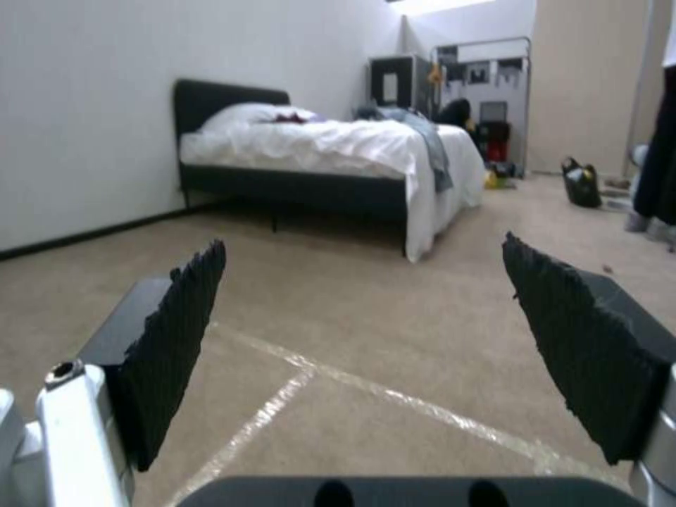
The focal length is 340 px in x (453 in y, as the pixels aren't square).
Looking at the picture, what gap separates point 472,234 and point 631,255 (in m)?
0.862

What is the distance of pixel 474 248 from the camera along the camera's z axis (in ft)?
6.827

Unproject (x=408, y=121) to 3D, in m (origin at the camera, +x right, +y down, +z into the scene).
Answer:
(0.465, -0.655, 2.215)

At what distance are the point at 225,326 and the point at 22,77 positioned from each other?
1868 millimetres

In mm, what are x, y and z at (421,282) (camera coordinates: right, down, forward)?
(412, 94, 1673)

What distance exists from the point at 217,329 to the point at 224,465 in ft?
1.902

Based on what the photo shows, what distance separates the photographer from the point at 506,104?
4.976 metres

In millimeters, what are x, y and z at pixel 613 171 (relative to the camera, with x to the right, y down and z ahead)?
(3749, -864, 4590)

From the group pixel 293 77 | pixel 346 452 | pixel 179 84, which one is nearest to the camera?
pixel 346 452

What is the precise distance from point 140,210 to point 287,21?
7.631ft

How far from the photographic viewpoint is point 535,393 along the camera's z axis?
96.4 centimetres

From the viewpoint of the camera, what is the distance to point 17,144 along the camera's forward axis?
6.619 feet

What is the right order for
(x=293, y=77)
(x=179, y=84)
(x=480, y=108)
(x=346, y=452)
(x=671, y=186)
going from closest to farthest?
(x=346, y=452) → (x=671, y=186) → (x=179, y=84) → (x=293, y=77) → (x=480, y=108)

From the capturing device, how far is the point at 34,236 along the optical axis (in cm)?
209.8

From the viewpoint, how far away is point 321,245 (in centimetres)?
218.6

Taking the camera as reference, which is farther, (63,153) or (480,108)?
(480,108)

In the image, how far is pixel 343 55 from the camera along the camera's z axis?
4.883m

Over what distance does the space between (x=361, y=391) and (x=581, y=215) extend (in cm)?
268.2

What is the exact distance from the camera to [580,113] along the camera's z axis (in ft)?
15.142

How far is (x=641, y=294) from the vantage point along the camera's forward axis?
1516 millimetres

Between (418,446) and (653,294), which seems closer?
(418,446)

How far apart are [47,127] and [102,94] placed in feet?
1.258
